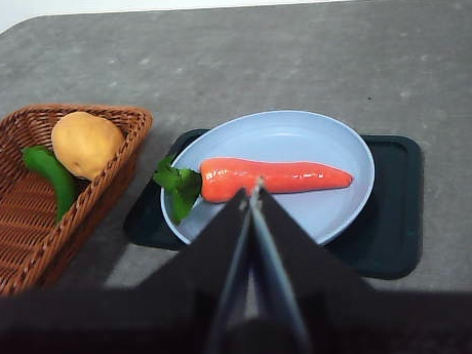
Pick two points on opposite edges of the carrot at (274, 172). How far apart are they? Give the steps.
Real span ≈ 11.5 cm
Edge pixels: (202, 181), (330, 166)
Span in the image = √((330 - 202)² + (181 - 166)²) = 129 px
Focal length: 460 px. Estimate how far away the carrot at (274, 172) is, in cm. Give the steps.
Depth = focal length · real span / span in the image = 460 · 11.5 / 129 = 41.0 cm
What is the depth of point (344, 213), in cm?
38.7
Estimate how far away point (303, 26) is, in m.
0.709
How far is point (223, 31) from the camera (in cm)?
74.8
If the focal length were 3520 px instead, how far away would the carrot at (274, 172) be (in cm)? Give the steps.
Depth = focal length · real span / span in the image = 3520 · 11.5 / 129 = 313.8 cm
